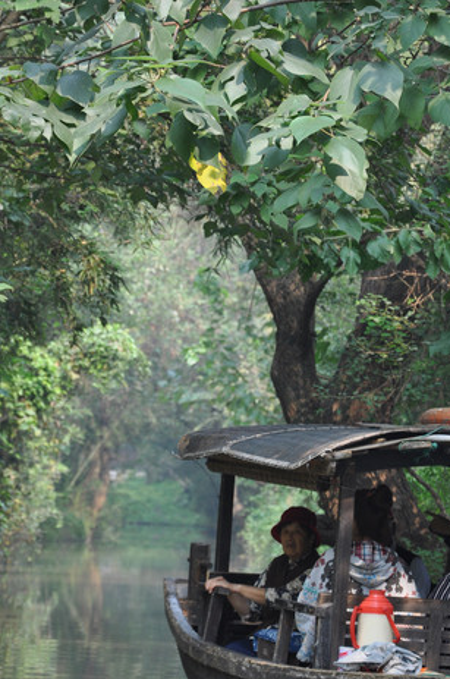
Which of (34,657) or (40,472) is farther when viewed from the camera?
(40,472)

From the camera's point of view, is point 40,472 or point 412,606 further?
point 40,472

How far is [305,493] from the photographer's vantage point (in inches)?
1823

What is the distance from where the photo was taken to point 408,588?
588 inches

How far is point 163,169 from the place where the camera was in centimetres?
1708

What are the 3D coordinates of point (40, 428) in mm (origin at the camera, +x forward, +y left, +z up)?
(44777, 3015, -1460)

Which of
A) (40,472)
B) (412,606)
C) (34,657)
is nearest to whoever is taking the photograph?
(412,606)

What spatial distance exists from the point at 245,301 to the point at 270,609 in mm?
41887

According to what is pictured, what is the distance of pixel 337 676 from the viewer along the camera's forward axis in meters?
13.4

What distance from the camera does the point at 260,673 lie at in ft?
48.8

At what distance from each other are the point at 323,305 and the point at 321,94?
20.8m

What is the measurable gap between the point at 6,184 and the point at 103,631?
8.96 metres

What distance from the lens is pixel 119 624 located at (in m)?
31.8

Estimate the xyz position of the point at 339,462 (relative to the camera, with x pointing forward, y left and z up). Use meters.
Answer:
(13.87, -0.58, -0.62)

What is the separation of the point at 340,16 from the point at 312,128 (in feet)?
10.3

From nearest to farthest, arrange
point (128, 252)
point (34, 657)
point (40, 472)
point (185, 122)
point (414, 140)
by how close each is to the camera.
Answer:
point (185, 122) < point (414, 140) < point (34, 657) < point (40, 472) < point (128, 252)

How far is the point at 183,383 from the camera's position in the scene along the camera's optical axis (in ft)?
256

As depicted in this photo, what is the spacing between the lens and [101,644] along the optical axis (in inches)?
1060

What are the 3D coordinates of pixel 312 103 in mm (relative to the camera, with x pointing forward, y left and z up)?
(9571, -307, 823)

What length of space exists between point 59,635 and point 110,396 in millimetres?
48068

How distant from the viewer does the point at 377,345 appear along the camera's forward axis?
24356 millimetres

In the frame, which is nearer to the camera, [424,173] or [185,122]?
[185,122]

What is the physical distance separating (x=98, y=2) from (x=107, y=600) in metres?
26.5
